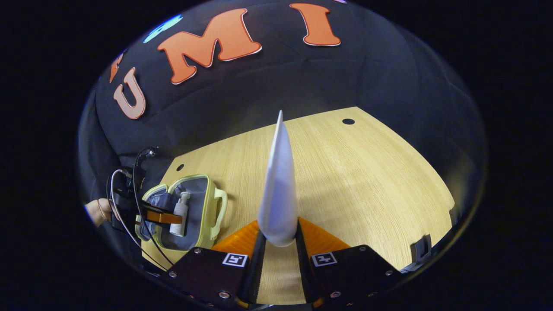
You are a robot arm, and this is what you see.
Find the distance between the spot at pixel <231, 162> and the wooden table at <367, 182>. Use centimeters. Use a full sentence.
The distance of the spot at pixel <231, 162> from the wooden table at <367, 182> is about 46 cm.

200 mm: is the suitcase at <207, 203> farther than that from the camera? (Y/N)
Y

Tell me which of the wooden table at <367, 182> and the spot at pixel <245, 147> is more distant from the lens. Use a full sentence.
Of the wooden table at <367, 182> and the spot at pixel <245, 147>, the camera is farther from the spot at pixel <245, 147>.

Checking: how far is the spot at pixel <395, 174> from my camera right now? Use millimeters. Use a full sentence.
The camera is separated from the spot at pixel <395, 174> by 277 mm.

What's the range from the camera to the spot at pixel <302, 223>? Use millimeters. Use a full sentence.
In this image, the depth of the spot at pixel <302, 223> is roughly 121 mm.

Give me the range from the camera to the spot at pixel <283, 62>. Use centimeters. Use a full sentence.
The range from the camera to the spot at pixel <283, 62> is 38 cm.

